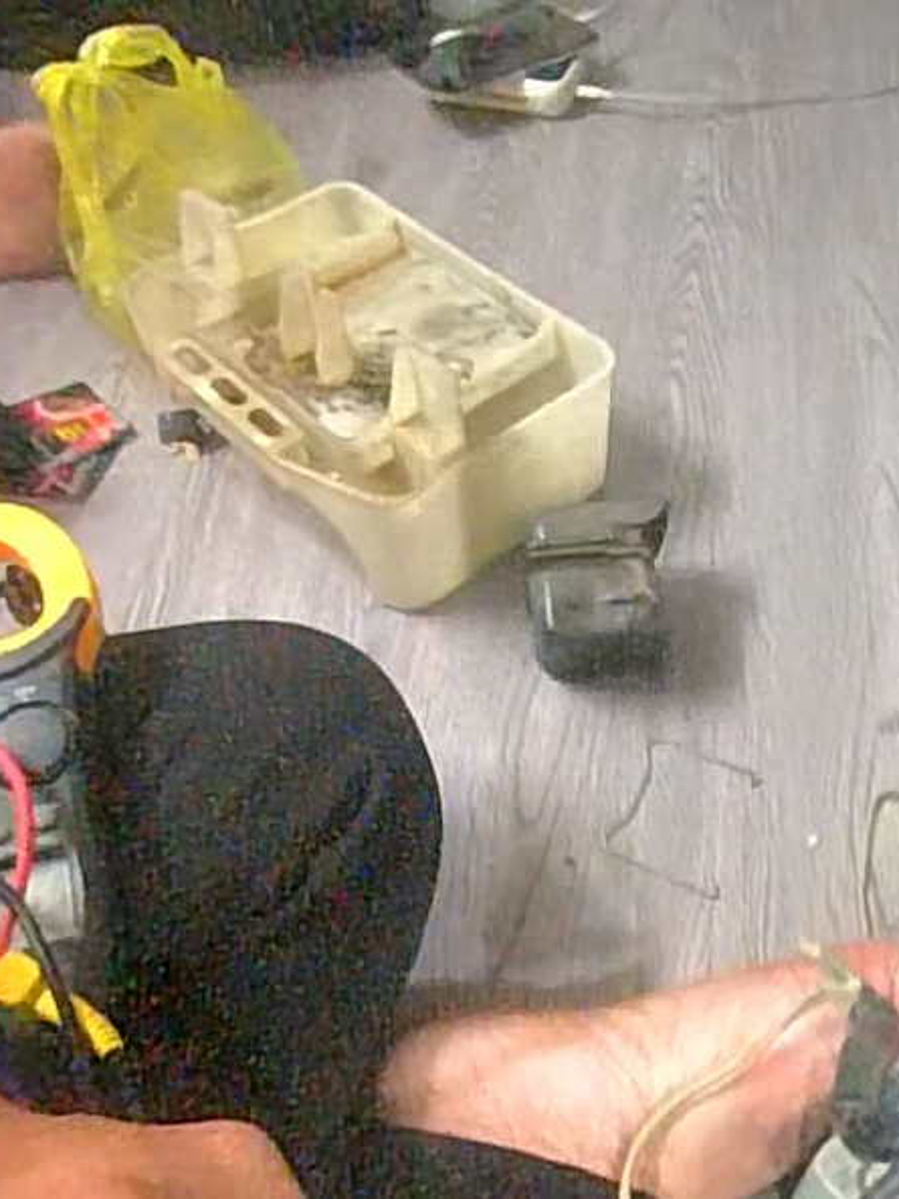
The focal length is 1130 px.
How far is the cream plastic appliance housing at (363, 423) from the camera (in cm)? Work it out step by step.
Opposite edges: (192, 195), (522, 533)
Physical size ≈ 25.9 cm
Size in pixels = √((522 - 192)² + (533 - 195)²) = 472 px
Distance = focal length × physical size / size in pixels = 1130 × 25.9 / 472 = 62.0 cm
